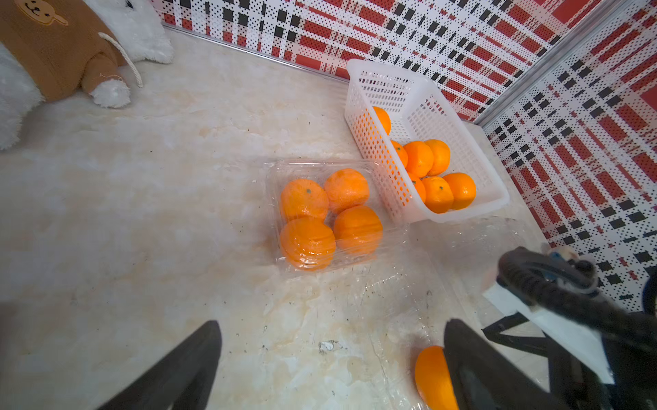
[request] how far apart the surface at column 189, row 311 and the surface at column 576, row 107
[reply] 988 millimetres
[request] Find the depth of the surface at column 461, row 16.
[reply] 574 millimetres
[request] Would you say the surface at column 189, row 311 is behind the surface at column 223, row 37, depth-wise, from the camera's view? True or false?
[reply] False
